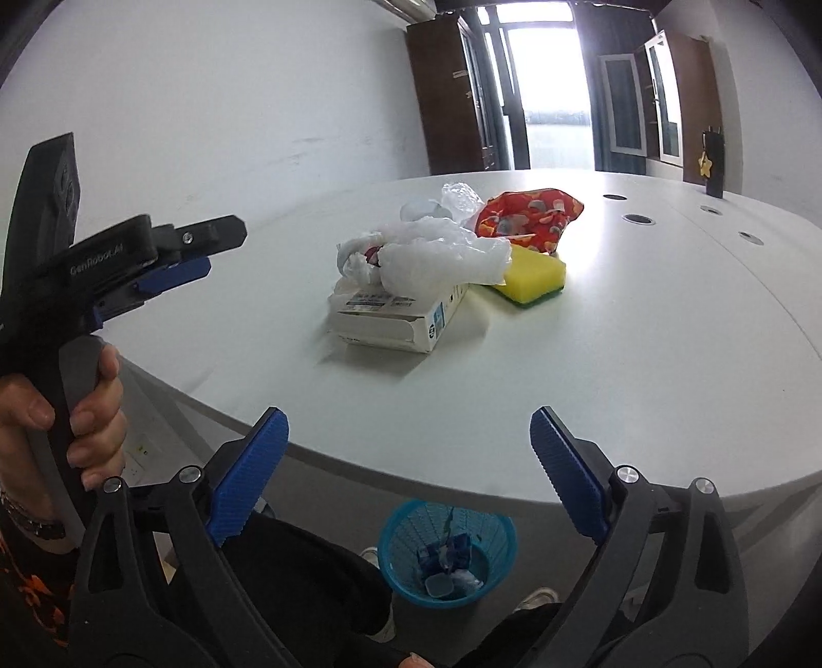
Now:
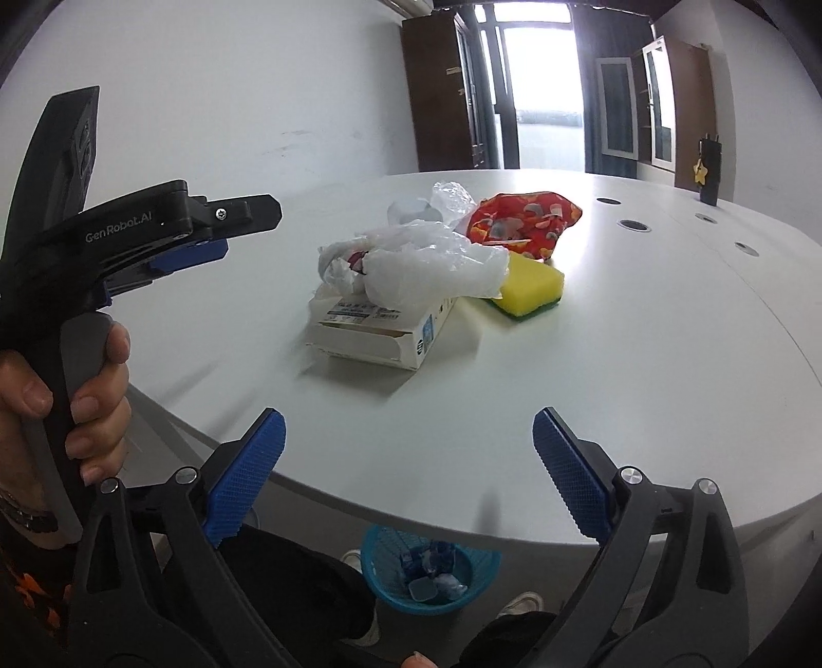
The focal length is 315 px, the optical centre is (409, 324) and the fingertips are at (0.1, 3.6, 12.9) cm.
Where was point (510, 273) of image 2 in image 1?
[513, 262]
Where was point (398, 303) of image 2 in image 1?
[411, 291]
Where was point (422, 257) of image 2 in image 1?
[431, 249]
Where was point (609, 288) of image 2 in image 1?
[611, 278]
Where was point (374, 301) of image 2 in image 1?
[389, 290]
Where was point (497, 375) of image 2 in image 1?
[502, 356]
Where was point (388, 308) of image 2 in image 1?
[402, 296]
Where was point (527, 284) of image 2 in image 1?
[530, 273]
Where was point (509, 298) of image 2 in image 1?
[513, 285]
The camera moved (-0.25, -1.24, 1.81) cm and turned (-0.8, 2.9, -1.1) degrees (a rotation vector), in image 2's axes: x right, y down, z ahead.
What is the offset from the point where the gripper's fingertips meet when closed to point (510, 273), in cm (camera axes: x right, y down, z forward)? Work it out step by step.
Match in image 1: (513, 262)
Lens distortion: too large to triangulate
Depth ~ 24.4 cm
Right of the camera ~ 8.2 cm
Down from the camera ~ -4.1 cm
From the fingertips = (right, down, depth) - fingertips = (8.2, -4.1, 24.4) - (0.1, 3.6, 12.9) = (8.1, -7.7, 11.5) cm
Between the fingers? no
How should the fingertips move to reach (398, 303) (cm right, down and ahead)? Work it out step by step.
Match in image 1: (411, 291)
Lens distortion: small
Without the rotation = (411, 291) rotated by (0.8, -2.9, 1.1) degrees = (396, 286)
Parallax in y = 286 - 303 = -17 px
Pixels from centre = 286 - 324 = -38 px
Depth = (focal length * move down - pixels from centre * move ahead) / parallax = (315 * (-1.24) - (-38) * 1.81) / (-17) = (-390.6 - (-68.78)) / (-17) = -321.82 / (-17) = 18.9 cm
Right of the camera = (x - centre x) * depth / focal length = (398 - 409) * 18.9 / 315 = -0.7 cm
Down from the camera = (y - centre y) * depth / focal length = (303 - 324) * 18.9 / 315 = -1.3 cm
From the fingertips = (right, down, depth) - fingertips = (-0.7, -1.3, 18.9) - (0.1, 3.6, 12.9) = (-0.8, -4.9, 6.0) cm
Between the fingers? no
